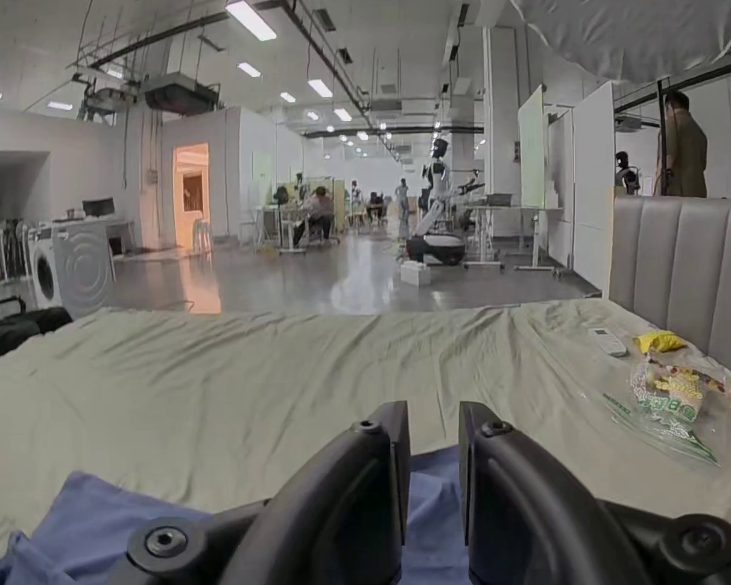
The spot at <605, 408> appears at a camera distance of four hundred fifty-one millimetres.
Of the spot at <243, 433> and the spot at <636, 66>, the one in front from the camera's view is the spot at <243, 433>.
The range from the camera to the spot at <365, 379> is six hundred sixty-six millimetres.
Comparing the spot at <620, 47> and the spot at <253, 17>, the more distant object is the spot at <253, 17>.
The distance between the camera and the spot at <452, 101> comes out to six thousand sixty-eight millimetres.
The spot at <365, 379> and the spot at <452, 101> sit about six thousand nine hundred fifty-seven millimetres from each other.
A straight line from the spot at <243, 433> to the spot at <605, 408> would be five hundred ninety-one millimetres long.
